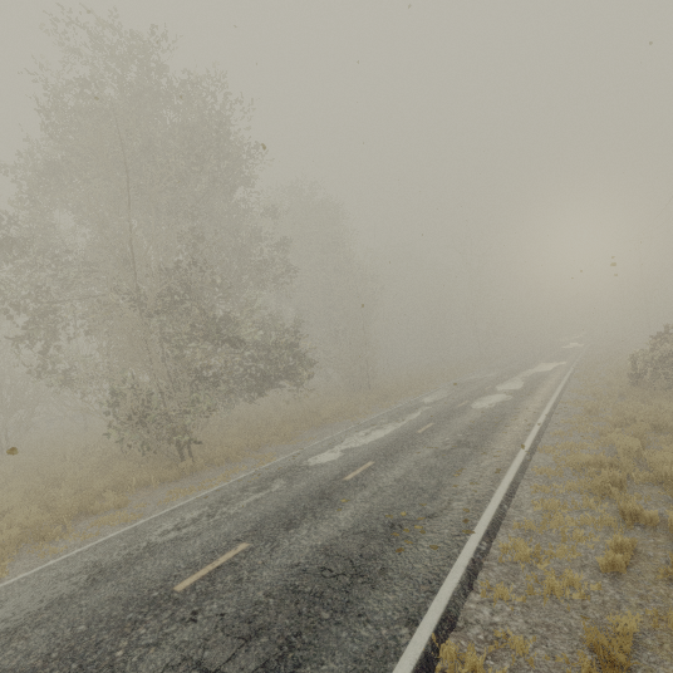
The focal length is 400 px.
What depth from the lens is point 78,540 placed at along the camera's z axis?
8985mm

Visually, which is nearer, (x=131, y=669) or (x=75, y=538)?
(x=131, y=669)

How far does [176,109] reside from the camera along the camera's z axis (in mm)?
16353

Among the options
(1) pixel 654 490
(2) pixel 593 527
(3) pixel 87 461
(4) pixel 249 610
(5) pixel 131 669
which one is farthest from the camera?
(3) pixel 87 461

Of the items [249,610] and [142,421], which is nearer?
[249,610]

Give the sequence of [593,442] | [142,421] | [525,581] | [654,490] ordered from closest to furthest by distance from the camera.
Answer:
[525,581] → [654,490] → [593,442] → [142,421]

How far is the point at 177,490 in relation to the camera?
38.5 feet

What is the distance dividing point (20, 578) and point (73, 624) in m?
2.82

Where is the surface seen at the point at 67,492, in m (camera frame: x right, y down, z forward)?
(-8.61, 5.03, 12.52)

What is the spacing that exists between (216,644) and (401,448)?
847 cm

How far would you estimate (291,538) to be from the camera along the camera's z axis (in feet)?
23.9

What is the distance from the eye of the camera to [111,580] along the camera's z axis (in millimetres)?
6499

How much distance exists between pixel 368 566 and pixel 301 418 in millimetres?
13928

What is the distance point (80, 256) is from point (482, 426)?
17667 millimetres

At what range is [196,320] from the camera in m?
14.5

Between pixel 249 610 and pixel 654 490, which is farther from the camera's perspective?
pixel 654 490

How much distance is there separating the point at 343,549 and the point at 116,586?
371 centimetres

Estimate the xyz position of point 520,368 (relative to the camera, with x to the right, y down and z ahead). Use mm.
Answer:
(14317, 2594, 31567)

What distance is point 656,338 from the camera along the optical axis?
1819 centimetres

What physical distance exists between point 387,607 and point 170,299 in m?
13.3

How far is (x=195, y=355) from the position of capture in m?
14.9
